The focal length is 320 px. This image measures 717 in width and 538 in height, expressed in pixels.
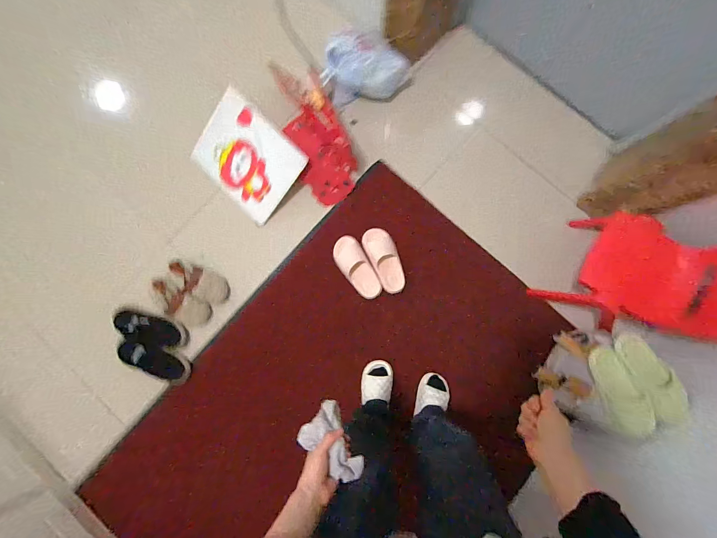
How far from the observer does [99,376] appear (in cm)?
120.9

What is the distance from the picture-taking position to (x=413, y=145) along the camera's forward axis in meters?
1.375

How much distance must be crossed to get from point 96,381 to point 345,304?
0.967 m

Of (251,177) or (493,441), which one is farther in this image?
(251,177)

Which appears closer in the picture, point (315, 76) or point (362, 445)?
point (362, 445)

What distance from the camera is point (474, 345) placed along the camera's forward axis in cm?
120.9

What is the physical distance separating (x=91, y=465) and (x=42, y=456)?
0.506 ft

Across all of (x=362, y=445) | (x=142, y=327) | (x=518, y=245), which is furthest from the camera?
(x=518, y=245)

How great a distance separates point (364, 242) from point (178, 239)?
681 mm

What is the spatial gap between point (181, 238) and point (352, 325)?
70.8cm

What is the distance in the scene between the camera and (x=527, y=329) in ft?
3.857

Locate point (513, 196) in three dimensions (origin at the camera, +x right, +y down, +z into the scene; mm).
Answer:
(661, -309, 1376)

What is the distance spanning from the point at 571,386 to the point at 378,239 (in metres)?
0.756

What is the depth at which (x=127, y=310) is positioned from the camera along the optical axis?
3.919 feet

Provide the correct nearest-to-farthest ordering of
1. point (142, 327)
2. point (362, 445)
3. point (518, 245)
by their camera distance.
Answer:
point (362, 445), point (142, 327), point (518, 245)

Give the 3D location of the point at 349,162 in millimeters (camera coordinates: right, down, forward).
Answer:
(-32, -403, 1214)

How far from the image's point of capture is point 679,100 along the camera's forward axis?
1.057 meters

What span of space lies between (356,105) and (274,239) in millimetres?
612

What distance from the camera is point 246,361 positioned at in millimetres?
1215

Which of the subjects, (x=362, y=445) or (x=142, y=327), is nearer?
(x=362, y=445)

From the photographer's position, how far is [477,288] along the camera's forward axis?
1.232 m

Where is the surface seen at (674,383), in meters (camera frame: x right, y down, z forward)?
(0.854, 0.310, 0.871)

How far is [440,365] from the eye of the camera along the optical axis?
3.849 ft
